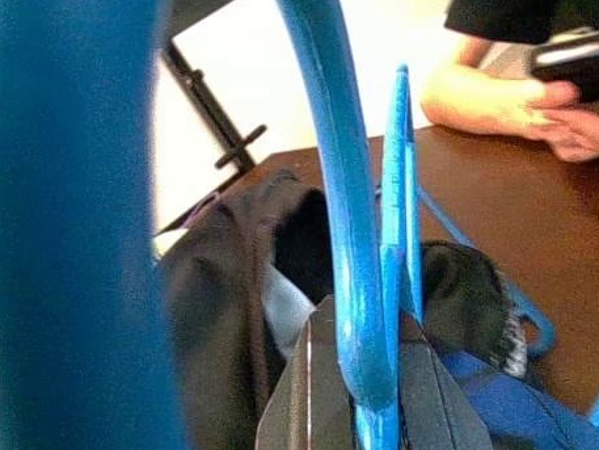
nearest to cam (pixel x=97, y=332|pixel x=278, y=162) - pixel x=97, y=332
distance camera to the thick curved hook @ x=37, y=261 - 4.1 centimetres
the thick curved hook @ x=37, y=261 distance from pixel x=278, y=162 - 95.0 centimetres
